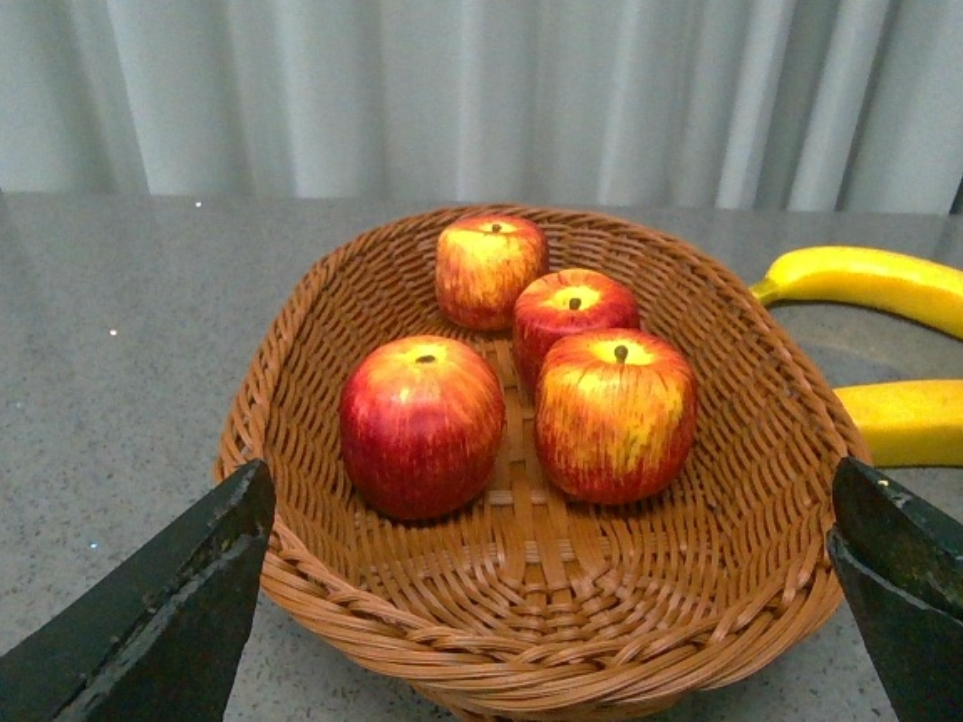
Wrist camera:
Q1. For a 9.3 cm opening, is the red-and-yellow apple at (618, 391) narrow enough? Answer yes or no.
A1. Yes

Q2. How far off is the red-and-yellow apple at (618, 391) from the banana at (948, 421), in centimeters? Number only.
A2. 18.8

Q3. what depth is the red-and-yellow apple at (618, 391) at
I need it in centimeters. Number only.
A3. 26.0

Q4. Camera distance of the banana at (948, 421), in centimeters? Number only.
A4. 32.4

